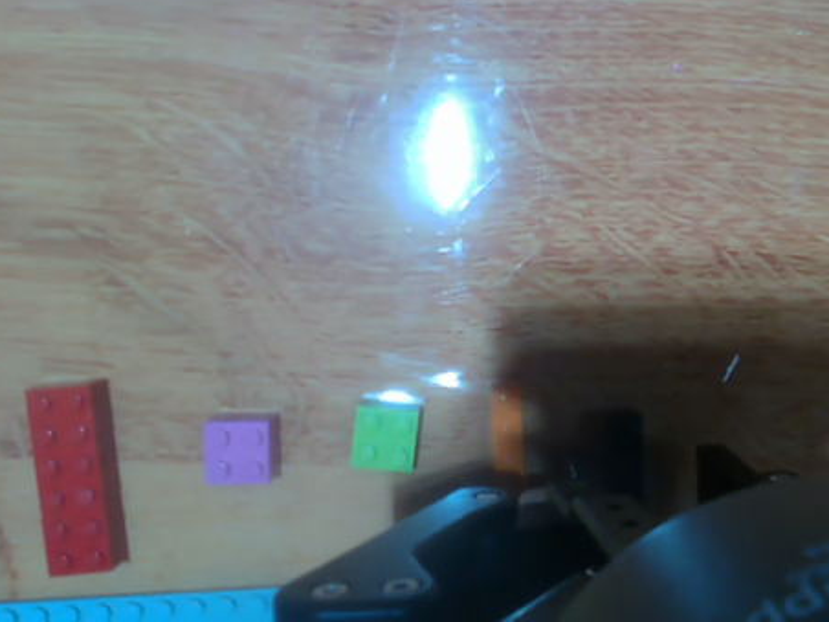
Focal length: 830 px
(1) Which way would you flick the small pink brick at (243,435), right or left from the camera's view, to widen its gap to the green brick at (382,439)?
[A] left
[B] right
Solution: [A] left
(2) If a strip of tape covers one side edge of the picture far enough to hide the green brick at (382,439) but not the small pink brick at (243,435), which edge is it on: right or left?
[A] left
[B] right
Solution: [B] right
